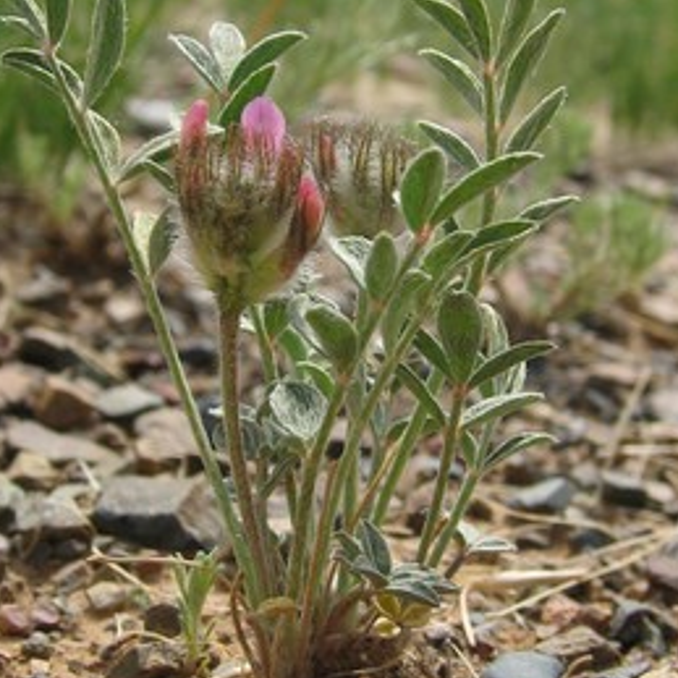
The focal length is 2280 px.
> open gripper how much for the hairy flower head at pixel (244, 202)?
around 1.7 centimeters
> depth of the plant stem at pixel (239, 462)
around 30.4 centimeters
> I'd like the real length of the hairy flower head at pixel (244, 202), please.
around 2.6 centimeters
